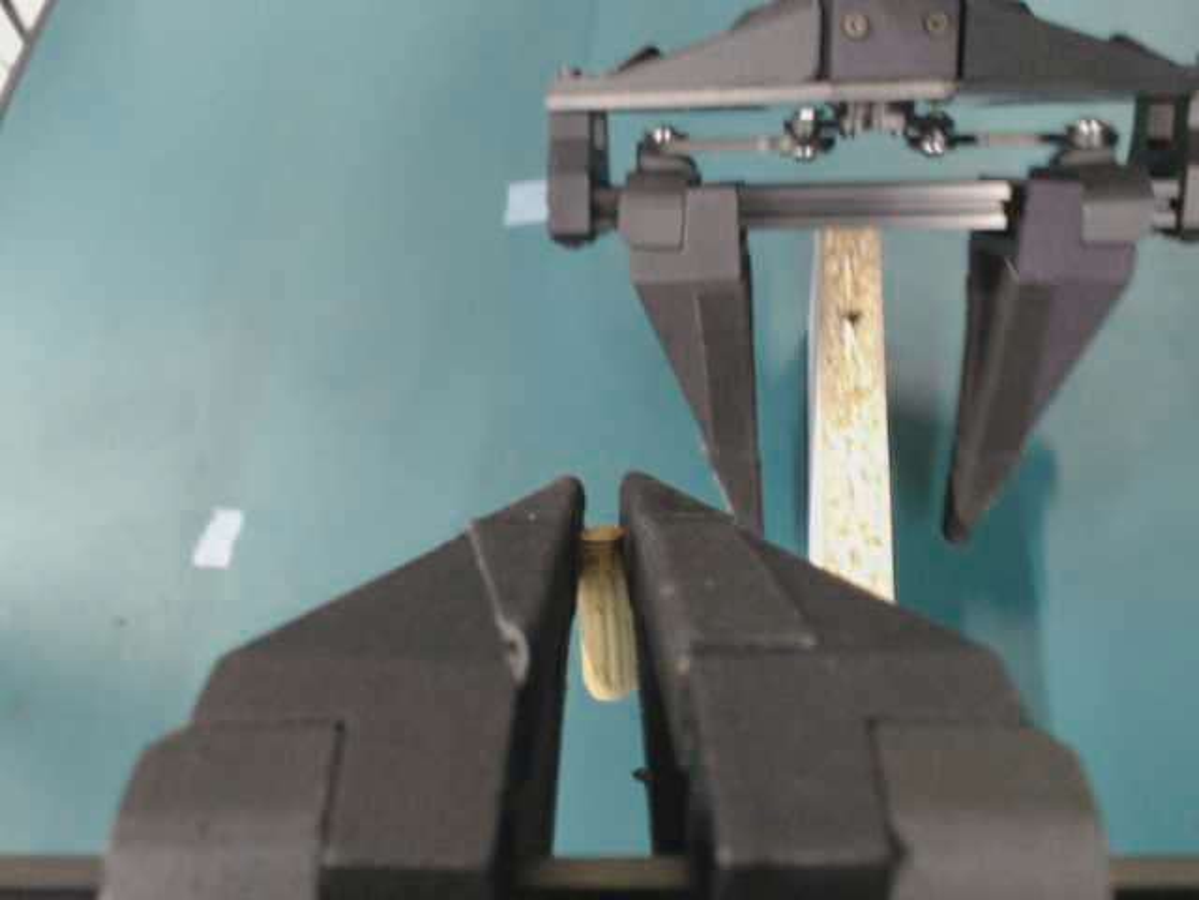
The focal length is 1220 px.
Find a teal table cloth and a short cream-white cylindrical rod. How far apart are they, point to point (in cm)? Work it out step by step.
Teal table cloth: pixel (283, 282), depth ≈ 39.7 cm
Short cream-white cylindrical rod: pixel (604, 640), depth ≈ 15.2 cm
Gap in the image plane ≈ 13.1 cm
Depth gap = 39.7 - 15.2 = 24.5 cm
Total distance = √(gap in the image plane² + depth gap²) = √(13.1² + 24.5²) = 27.8 cm
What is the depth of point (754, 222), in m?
0.288
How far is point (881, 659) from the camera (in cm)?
9.0
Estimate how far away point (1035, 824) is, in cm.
7.7
